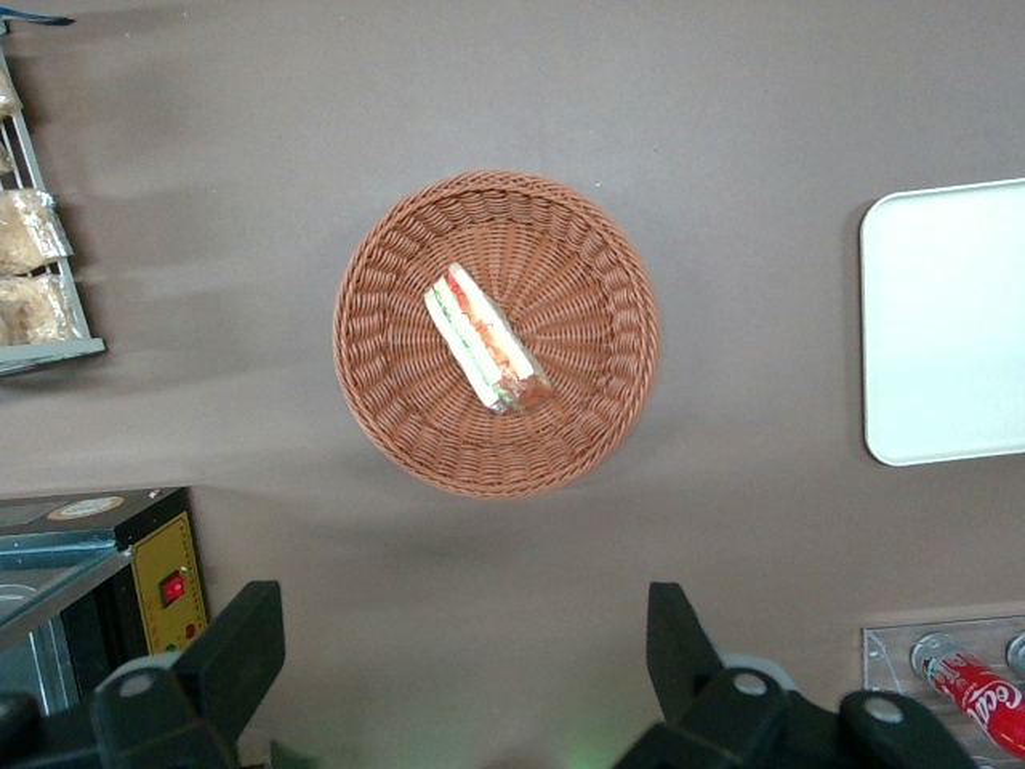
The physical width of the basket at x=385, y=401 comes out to 291 mm.
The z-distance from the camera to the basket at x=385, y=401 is 596 mm.
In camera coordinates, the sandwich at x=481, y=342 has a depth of 520 mm.
